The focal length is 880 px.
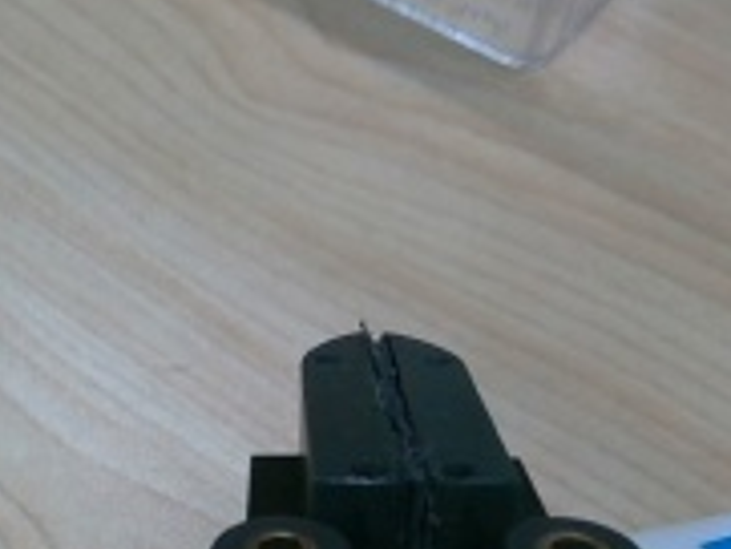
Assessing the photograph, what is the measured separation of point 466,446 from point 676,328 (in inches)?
4.03

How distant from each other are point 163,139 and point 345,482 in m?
0.135

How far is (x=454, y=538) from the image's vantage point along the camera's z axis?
0.249 feet

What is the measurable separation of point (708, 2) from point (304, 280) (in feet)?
0.425

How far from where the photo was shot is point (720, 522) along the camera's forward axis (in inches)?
4.53

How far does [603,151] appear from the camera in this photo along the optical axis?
0.198 meters

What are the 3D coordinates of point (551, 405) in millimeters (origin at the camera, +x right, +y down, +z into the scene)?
(33, 24, 160)

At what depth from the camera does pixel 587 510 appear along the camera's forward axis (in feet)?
0.489

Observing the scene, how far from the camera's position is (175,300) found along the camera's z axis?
0.559 feet

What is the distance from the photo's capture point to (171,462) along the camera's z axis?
0.150 meters

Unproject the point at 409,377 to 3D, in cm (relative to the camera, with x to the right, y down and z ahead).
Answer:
(0.5, 1.1, 9.5)

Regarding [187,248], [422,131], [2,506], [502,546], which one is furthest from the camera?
[422,131]

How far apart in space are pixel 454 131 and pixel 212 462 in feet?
0.306

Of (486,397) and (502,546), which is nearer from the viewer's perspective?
(502,546)

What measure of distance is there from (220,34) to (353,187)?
5.8 centimetres

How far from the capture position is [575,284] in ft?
0.580

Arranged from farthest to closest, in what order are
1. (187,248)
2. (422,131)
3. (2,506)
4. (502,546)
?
(422,131) > (187,248) > (2,506) > (502,546)

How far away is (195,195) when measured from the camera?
0.186m

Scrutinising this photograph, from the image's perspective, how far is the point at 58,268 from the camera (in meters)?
0.173

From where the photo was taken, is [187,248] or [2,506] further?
[187,248]

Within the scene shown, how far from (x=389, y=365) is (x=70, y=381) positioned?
3.18 inches

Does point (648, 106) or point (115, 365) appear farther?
point (648, 106)

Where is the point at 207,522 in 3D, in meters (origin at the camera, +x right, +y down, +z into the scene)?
(-0.027, 0.042, 0.144)
